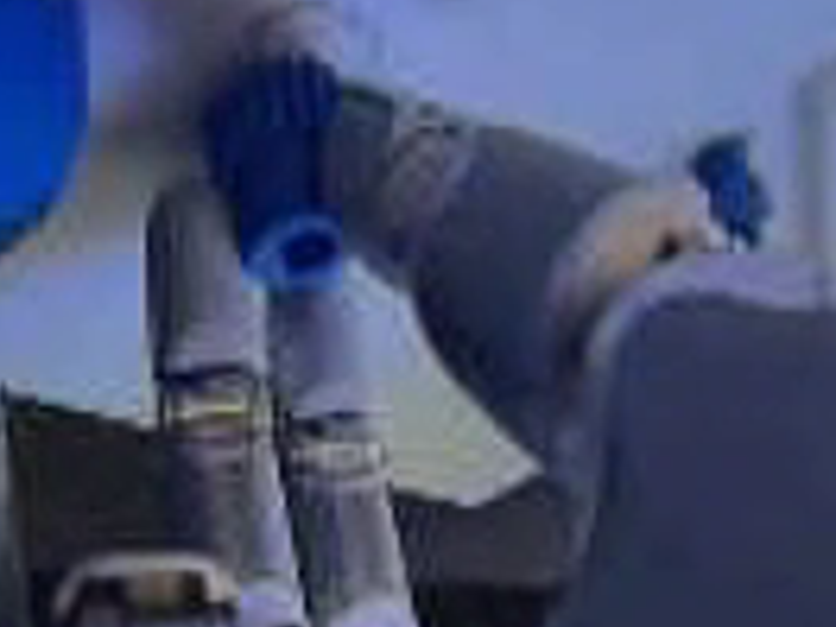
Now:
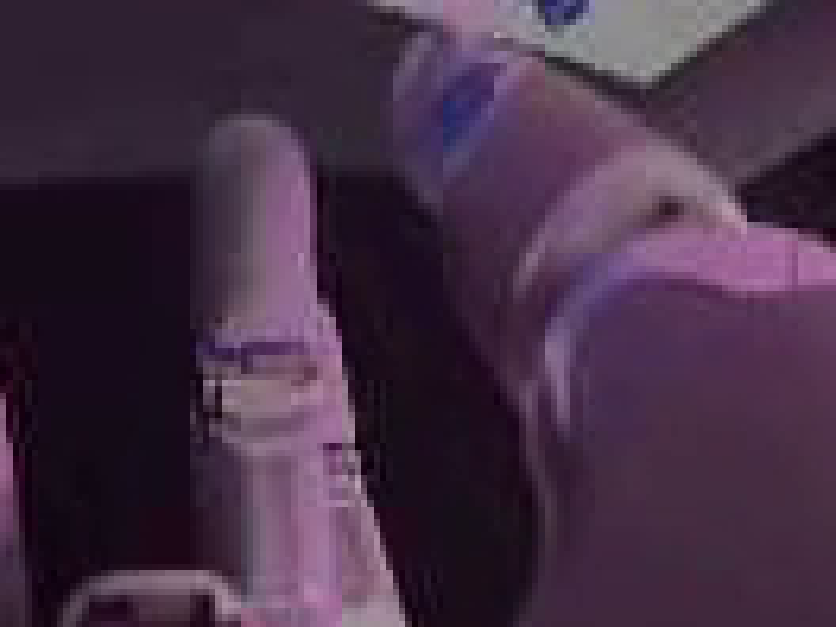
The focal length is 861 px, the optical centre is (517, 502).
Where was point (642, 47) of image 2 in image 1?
[462, 482]
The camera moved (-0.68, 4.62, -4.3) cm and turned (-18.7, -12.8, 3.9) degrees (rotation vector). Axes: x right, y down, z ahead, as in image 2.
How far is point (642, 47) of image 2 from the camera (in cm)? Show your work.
Match in image 1: (462, 482)
Lens distortion: too large to triangulate
Depth by eye ≈ 36.3 cm
